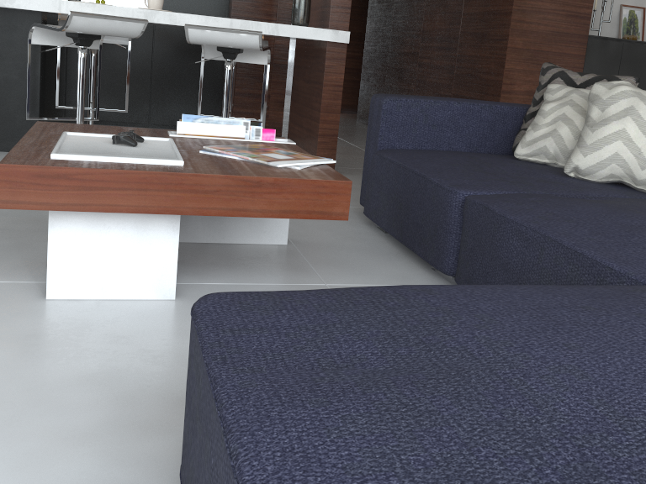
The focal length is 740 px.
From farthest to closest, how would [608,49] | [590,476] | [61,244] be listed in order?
[608,49] > [61,244] > [590,476]

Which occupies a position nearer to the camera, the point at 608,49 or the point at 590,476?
the point at 590,476

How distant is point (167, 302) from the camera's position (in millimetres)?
1852

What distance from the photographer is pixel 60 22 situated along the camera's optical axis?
382cm

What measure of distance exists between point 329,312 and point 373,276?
121 cm

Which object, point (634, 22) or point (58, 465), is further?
point (634, 22)

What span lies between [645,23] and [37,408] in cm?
509

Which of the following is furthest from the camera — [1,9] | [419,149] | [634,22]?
[634,22]

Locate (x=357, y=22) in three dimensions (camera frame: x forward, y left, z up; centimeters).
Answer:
(783, -38, 236)

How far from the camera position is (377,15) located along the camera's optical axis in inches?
265

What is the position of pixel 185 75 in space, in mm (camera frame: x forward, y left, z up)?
(5107, 957, 1161)

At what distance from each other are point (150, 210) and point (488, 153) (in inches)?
68.0

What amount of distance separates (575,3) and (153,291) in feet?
12.0

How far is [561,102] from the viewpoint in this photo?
2690 millimetres

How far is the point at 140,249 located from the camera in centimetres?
182

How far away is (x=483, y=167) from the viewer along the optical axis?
8.08 feet

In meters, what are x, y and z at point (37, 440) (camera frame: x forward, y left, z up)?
(1.20, 0.45, -0.31)

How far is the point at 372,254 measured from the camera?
8.14 ft

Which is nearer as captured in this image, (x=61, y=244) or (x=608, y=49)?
(x=61, y=244)

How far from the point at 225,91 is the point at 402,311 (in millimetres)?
2947

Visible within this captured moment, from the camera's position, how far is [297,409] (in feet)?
2.41

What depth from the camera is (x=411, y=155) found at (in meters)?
2.66

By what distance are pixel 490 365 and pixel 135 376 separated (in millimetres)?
825
